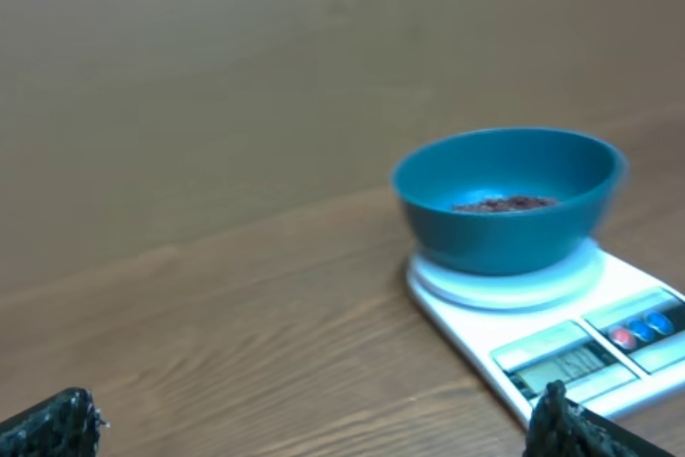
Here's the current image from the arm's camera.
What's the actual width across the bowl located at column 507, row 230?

roughly 5.4 in

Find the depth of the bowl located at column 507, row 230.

roughly 11.7 in

